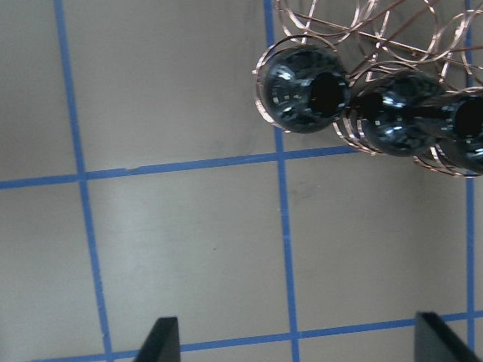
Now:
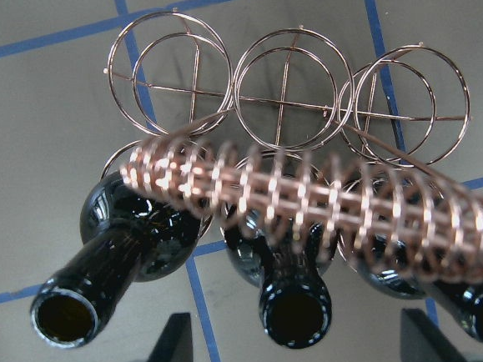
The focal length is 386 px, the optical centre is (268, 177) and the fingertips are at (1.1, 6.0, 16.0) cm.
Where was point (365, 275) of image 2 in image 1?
[462, 156]
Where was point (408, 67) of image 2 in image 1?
out of view
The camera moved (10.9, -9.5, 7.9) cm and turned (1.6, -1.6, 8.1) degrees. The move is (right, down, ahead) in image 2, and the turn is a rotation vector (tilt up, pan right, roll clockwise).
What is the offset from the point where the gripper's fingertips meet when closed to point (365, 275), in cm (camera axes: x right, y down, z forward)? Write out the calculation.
In image 1: (462, 156)
Lens distortion: small
With the camera's turn undone = (462, 156) rotated by (-1.6, 1.6, -8.1) degrees = (471, 138)
Parallax in y = 138 - 275 = -137 px
Pixels from centre = 138 - 177 = -39 px
Depth = (focal length * move down - pixels from centre * move ahead) / parallax = (386 * (-9.5) - (-39) * 7.9) / (-137) = (-3667 - (-308.1)) / (-137) = -3358.9 / (-137) = 24.5 cm
Right of the camera = (x - centre x) * depth / focal length = (365 - 268) * 24.5 / 386 = 6.2 cm
Down from the camera = (y - centre y) * depth / focal length = (275 - 177) * 24.5 / 386 = 6.2 cm
Offset = (right, down, depth) - fingertips = (6.2, 6.2, 24.5) - (1.1, 6.0, 16.0) = (5.1, 0.2, 8.5) cm
Would closing now pinch that exact spot? no
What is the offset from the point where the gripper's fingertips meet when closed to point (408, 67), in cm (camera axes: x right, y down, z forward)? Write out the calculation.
In image 1: out of view, so can't triangulate
Depth ~ 32.7 cm
Right of the camera = (x - centre x) * depth / focal length = (408 - 268) * 32.7 / 386 = 11.9 cm
Down from the camera = (y - centre y) * depth / focal length = (67 - 177) * 32.7 / 386 = -9.3 cm
Offset = (right, down, depth) - fingertips = (11.9, -9.3, 32.7) - (1.1, 6.0, 16.0) = (10.8, -15.3, 16.7) cm
Would closing now pinch that exact spot? no
